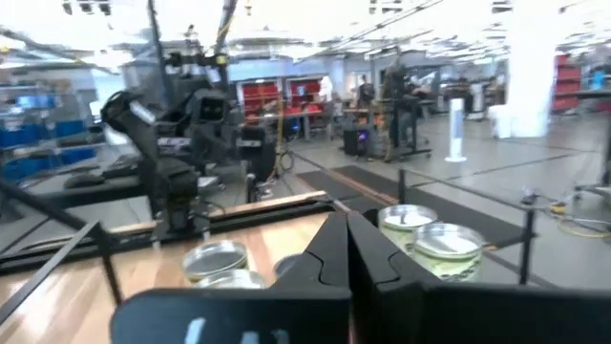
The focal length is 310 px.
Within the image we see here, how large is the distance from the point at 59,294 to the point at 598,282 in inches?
101.73

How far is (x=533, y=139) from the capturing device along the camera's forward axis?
17.454 ft

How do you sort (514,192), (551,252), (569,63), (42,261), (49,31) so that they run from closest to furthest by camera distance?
(42,261)
(551,252)
(514,192)
(49,31)
(569,63)

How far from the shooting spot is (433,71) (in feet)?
16.864

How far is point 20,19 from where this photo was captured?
4.142 m

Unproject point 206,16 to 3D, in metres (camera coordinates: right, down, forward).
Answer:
(-1.485, -2.303, 4.483)

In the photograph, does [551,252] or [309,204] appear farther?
[551,252]

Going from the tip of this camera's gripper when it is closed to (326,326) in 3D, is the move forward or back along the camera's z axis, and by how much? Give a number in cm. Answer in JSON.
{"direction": "back", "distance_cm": 7.3}

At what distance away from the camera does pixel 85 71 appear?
4518 mm

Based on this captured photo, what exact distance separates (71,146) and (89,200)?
4.618 metres

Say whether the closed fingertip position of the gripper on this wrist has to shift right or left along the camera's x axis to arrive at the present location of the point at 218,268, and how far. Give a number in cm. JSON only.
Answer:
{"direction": "left", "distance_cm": 9.8}

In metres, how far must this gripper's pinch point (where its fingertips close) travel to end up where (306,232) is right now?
0.610

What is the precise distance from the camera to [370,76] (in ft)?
17.532

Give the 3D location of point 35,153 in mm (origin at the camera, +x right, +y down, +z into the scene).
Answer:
(-3937, -311, 4420)

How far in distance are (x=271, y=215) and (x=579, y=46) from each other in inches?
241.01

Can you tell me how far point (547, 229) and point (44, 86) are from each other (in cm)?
629.1

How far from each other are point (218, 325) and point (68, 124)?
5835mm

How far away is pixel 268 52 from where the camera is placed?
16.618 ft

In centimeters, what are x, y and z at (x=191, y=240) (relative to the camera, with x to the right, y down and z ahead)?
(-27.0, 15.1, 71.3)

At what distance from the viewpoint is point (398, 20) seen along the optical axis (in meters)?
5.035

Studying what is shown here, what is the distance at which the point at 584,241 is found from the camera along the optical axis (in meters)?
2.313

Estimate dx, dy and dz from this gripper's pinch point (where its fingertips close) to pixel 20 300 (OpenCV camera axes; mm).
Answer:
(-204, 66, 97)

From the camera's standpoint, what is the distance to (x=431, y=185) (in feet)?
12.890

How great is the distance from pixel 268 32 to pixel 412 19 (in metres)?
2.360

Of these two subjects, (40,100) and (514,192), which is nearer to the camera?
(514,192)

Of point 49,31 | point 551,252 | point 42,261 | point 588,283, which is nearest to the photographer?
point 42,261

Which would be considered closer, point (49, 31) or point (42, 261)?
point (42, 261)
